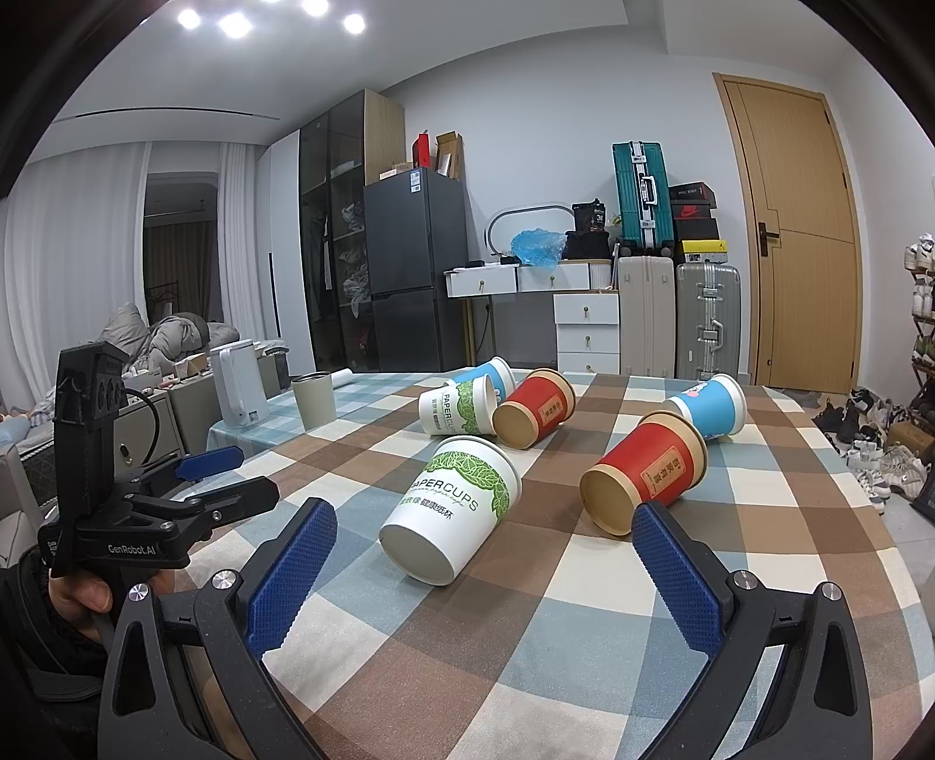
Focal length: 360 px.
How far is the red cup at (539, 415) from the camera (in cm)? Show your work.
Actual size: about 6.1 cm
Edge pixels: (514, 390), (553, 429)
Size in pixels = sqrt((553 - 514)^2 + (429 - 390)^2) = 55 px
Depth = focal length * actual size / size in pixels = 360 * 6.1 / 55 = 39.9 cm
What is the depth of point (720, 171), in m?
1.655
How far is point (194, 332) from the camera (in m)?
1.427
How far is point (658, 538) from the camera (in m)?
0.088
